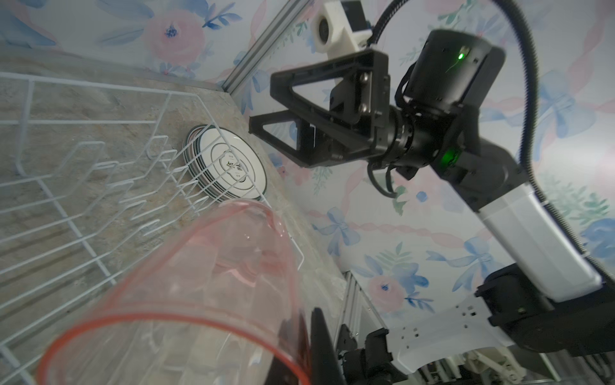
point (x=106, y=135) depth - 33 cm
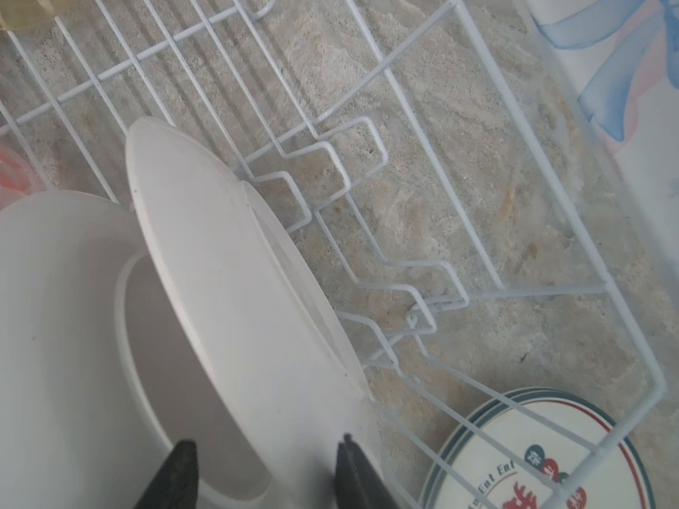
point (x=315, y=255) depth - 27 cm
